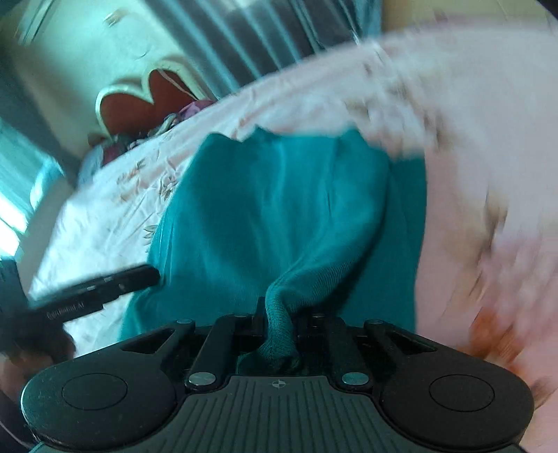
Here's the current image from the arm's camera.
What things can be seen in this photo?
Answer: A piece of cloth, the patterned bedding under it, black gripper parts, and a blurry red panel in the background.
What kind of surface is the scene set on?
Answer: It is a soft, pale pink surface with a printed pattern, which looks like a bed.
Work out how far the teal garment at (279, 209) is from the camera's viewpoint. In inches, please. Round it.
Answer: The distance between the camera and the teal garment at (279, 209) comes out to 9 inches.
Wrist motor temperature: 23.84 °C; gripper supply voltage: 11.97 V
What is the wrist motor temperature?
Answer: 23.84 °C
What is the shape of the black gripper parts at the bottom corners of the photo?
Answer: Rounded at the ends
